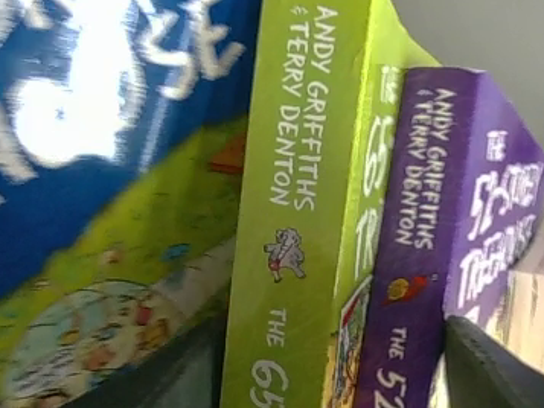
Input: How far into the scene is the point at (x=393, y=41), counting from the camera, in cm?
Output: around 12.4 cm
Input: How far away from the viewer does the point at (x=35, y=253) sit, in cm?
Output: around 11.3 cm
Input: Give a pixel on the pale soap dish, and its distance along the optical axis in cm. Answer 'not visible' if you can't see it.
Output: not visible
